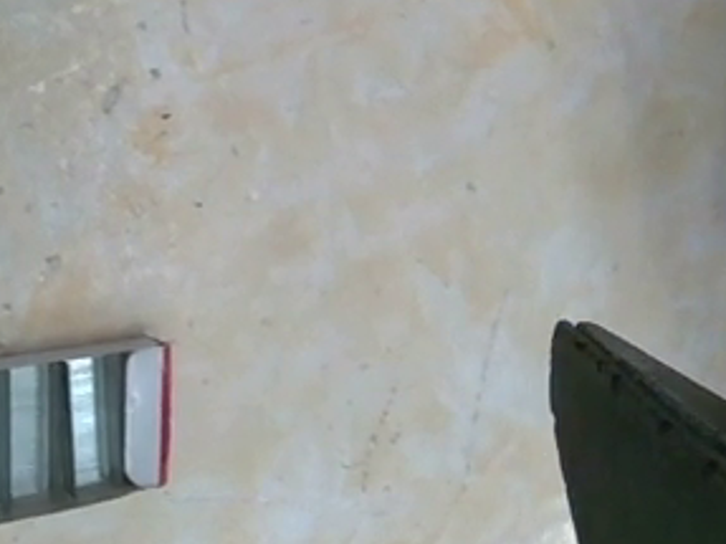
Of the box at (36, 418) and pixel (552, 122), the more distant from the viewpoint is pixel (552, 122).
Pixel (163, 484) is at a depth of 0.279 metres.
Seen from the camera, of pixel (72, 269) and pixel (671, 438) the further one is pixel (72, 269).
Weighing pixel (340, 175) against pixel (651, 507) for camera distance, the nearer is pixel (651, 507).
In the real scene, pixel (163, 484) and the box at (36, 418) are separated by 0.039 metres, point to point.
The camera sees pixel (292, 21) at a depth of 0.283 metres.
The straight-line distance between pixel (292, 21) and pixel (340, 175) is 0.045 metres.
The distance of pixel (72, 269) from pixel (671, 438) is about 0.181 metres.
